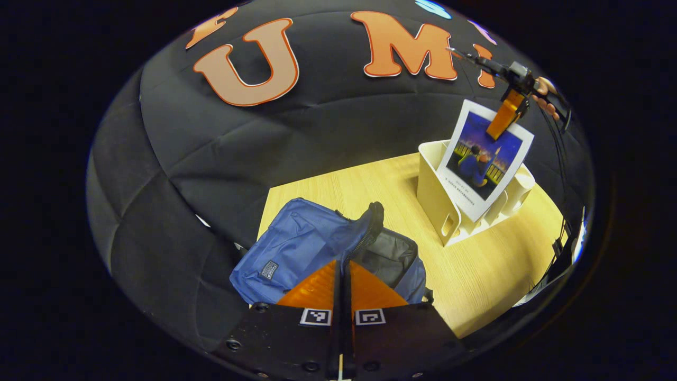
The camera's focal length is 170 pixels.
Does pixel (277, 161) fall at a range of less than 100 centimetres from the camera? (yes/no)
Yes.
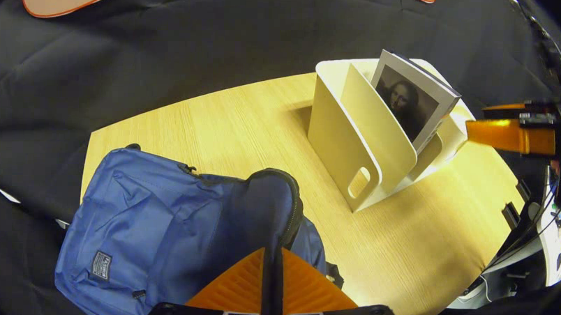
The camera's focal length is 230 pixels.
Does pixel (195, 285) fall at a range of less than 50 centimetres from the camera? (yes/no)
Yes.
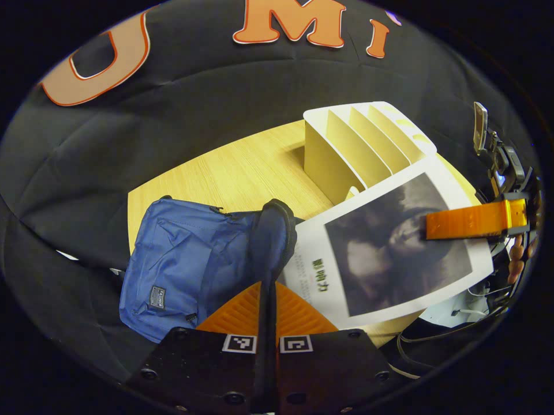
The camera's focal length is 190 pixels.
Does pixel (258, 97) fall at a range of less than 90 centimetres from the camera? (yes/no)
Yes.
